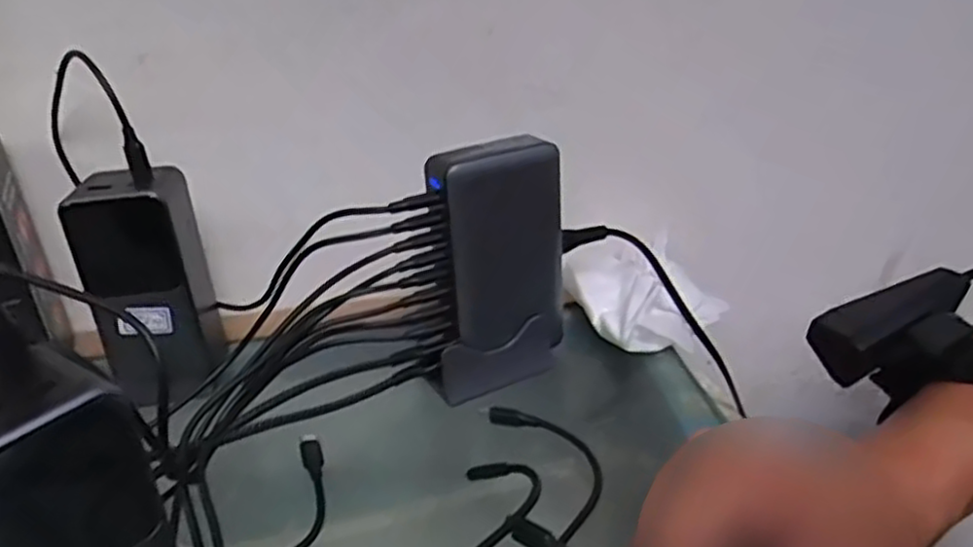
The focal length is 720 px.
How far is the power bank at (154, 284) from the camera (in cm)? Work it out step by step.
Opposite edges: (115, 170), (174, 402)
Real size ≈ 13.9 cm
Size in pixels = √((174 - 115)² + (402 - 170)²) = 239 px
Distance = focal length · real size / size in pixels = 720 · 13.9 / 239 = 41.9 cm
